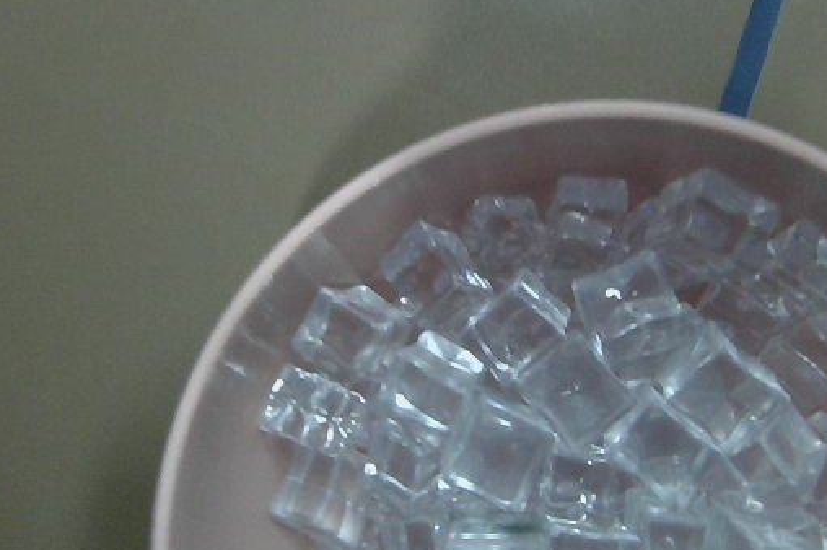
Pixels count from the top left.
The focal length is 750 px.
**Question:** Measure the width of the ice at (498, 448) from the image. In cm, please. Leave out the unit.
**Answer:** 2.6

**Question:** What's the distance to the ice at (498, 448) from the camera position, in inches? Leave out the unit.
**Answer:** 8.0

